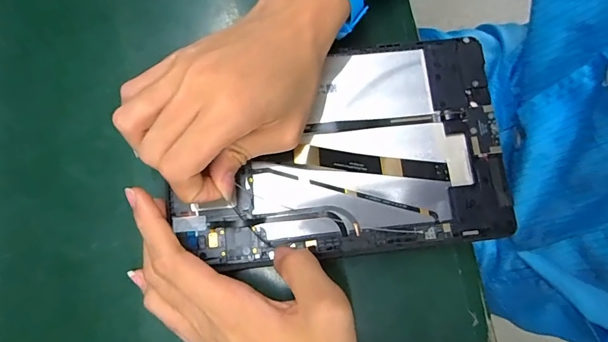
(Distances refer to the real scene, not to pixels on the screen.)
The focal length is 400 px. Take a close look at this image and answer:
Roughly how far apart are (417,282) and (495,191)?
0.285 ft

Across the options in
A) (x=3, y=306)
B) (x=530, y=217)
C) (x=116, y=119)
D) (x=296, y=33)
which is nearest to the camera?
(x=116, y=119)

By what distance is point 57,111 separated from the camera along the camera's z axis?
1.038 ft

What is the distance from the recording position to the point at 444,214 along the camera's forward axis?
0.282 metres

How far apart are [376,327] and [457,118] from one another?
0.163m

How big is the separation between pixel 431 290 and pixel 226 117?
7.72 inches

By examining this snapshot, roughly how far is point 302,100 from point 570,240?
224 mm

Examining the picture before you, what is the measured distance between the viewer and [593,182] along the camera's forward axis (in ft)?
0.946

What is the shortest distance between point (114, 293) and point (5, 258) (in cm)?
8.5

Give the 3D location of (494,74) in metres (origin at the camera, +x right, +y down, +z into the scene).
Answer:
(0.214, -0.108, 0.449)

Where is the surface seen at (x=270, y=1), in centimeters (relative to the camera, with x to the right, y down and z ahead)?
(-2.3, -11.3, 26.6)

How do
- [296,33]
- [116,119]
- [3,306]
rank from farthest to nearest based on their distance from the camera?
[3,306]
[296,33]
[116,119]

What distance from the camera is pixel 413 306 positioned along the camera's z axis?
29.3cm

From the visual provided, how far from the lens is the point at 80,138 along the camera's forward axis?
312mm

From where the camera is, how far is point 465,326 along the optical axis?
11.41 inches

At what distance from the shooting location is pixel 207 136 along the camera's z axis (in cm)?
22.1

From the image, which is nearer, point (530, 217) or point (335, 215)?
point (335, 215)

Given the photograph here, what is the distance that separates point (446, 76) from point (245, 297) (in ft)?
0.697

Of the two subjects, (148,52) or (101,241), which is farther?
(148,52)

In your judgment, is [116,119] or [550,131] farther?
[550,131]

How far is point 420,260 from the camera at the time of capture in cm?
30.4

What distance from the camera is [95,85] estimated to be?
322 millimetres

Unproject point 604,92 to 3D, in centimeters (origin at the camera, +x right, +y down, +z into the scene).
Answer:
(19.4, -5.1, 25.8)
